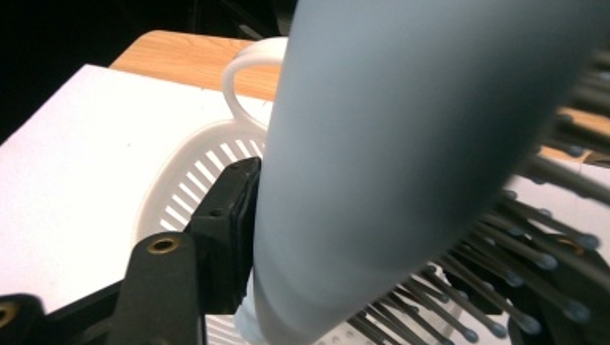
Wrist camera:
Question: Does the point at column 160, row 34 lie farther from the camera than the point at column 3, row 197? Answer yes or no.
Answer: Yes.

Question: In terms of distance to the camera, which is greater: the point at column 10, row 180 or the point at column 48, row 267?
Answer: The point at column 10, row 180.

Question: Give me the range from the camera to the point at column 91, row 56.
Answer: 109.3cm.

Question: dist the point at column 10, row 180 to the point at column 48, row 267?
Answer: 13.1cm.

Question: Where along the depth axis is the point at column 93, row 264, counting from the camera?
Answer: 26.1cm.

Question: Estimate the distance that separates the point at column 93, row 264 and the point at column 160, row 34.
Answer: 33.7cm.

